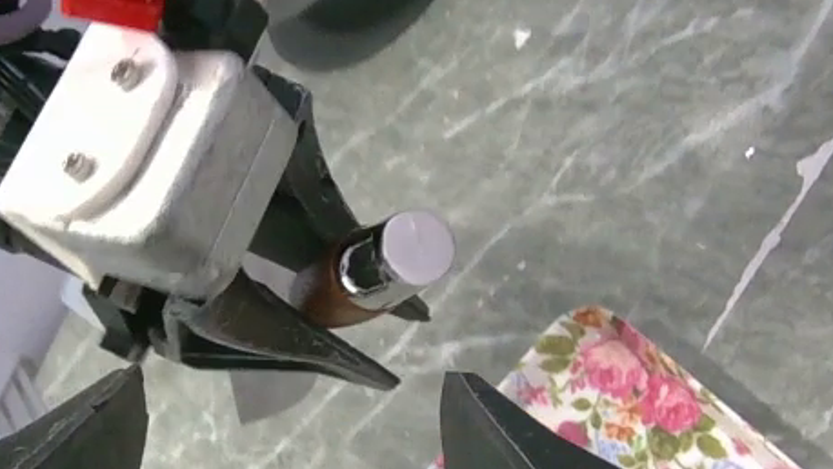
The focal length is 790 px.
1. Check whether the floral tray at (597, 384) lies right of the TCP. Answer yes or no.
yes
